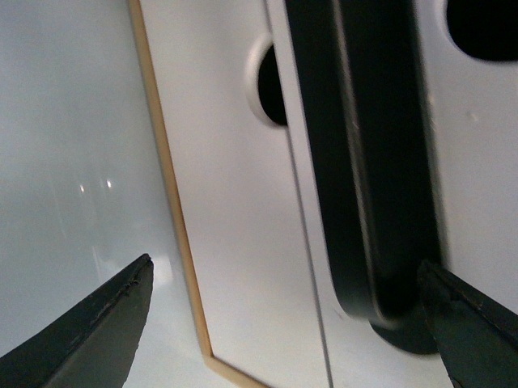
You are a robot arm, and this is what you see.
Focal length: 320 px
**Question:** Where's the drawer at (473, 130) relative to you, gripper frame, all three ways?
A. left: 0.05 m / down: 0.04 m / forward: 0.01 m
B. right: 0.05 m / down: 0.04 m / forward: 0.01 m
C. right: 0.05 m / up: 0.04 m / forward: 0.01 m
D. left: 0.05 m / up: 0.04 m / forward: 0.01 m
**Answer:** C

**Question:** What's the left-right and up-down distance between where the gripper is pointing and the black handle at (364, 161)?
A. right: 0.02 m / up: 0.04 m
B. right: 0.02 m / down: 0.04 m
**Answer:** A

